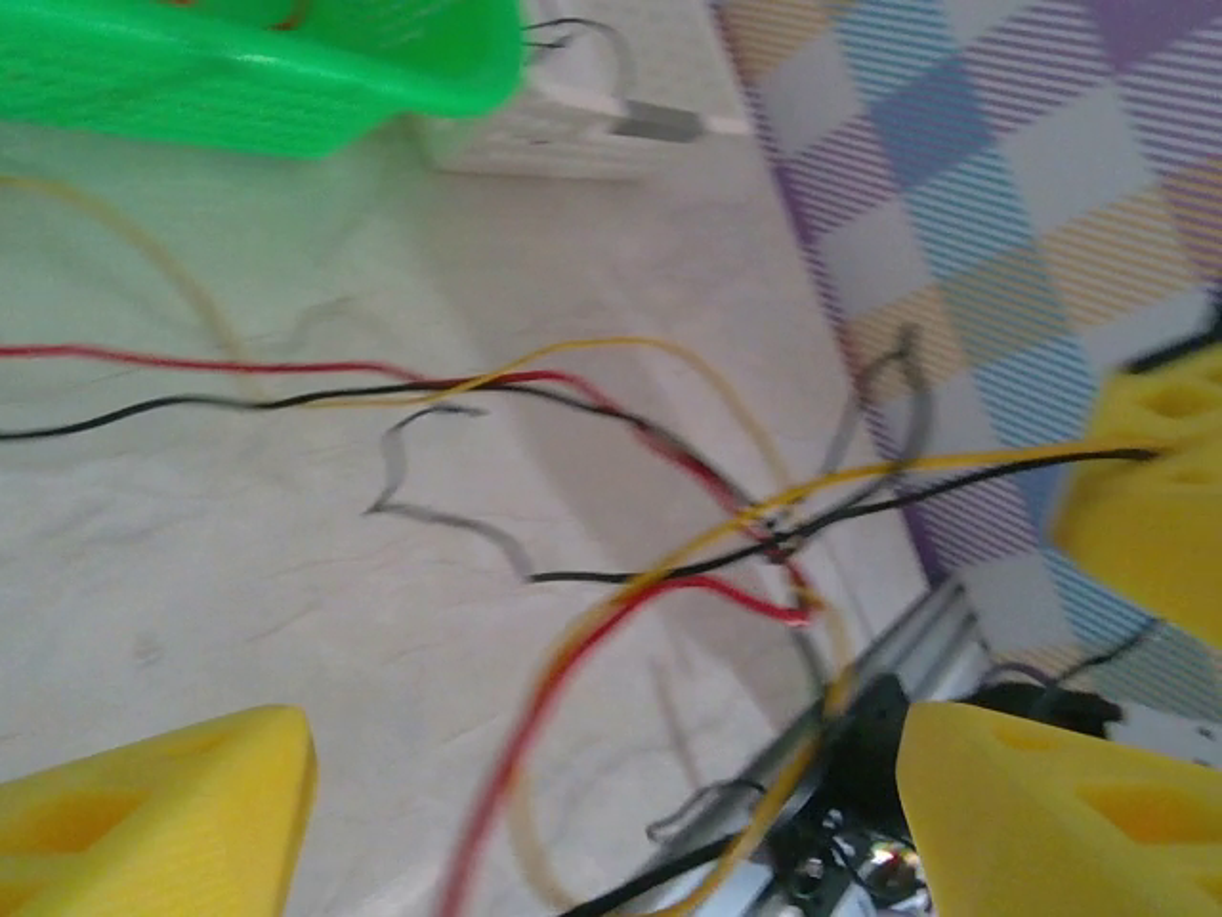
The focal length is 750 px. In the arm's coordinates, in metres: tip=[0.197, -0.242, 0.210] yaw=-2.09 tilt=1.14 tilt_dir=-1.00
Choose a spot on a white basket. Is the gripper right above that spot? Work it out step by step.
White basket: at (604, 109)
Spot straight below the gripper: (128, 802)
Error right in the picture ≈ 0.097 m
Error up in the picture ≈ 0.295 m
Picture right, in the arm's axes = (cos(yaw), sin(yaw)) = (cos(-2.09), sin(-2.09)) = (-0.496, -0.868)
Picture up, in the arm's axes = (-sin(yaw), cos(yaw)) = (0.868, -0.496)
Move = error right × picture right + error up × picture up = 0.097 × (-0.496, -0.868) + 0.295 × (0.868, -0.496) = (0.208, -0.231) m
Goal = tip + move = (0.197, -0.242) + (0.208, -0.231) = (0.405, -0.473) m
Length of the move = √(0.208² + (-0.231)²) = 0.311 m
Lined up (within 0.02 m)? 0.311 ≥ 0.02, so no
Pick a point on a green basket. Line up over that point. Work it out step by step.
Green basket: at (205, 75)
Spot straight below the gripper: (128, 802)
Error right in the picture ≈ -0.052 m, ignoring height (the point only appears right of the landing spot because of the viewpoint)
Error up in the picture ≈ 0.188 m
Picture right, in the arm's axes = (cos(yaw), sin(yaw)) = (cos(-2.09), sin(-2.09)) = (-0.496, -0.868)
Picture up, in the arm's axes = (-sin(yaw), cos(yaw)) = (0.868, -0.496)
Move = error right × picture right + error up × picture up = -0.052 × (-0.496, -0.868) + 0.188 × (0.868, -0.496) = (0.189, -0.048) m
Goal = tip + move = (0.197, -0.242) + (0.189, -0.048) = (0.386, -0.290) m
Length of the move = √(0.189² + (-0.048)²) = 0.195 m
Lined up before the move (within 0.02 m)? 0.195 ≥ 0.02, so no
